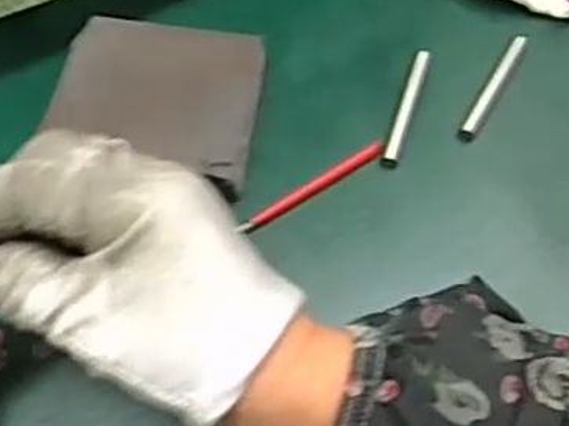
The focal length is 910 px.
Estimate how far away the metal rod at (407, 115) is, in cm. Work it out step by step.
Edge pixels: (426, 49), (386, 166)
Physical size: about 5.5 cm
Apparent size = sqrt((426 - 386)^2 + (166 - 49)^2) = 124 px
Depth = focal length * physical size / apparent size = 910 * 5.5 / 124 = 40.4 cm
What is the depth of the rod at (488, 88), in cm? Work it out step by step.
Edge pixels: (525, 35), (462, 140)
Physical size: about 5.6 cm
Apparent size = sqrt((525 - 462)^2 + (140 - 35)^2) = 122 px
Depth = focal length * physical size / apparent size = 910 * 5.6 / 122 = 41.8 cm
